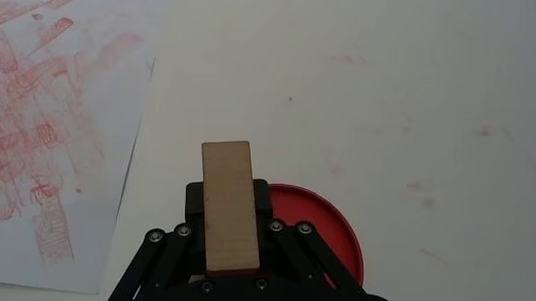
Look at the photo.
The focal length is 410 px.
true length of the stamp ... 0.045 metres
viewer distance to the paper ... 0.215 metres
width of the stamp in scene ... 0.018 metres
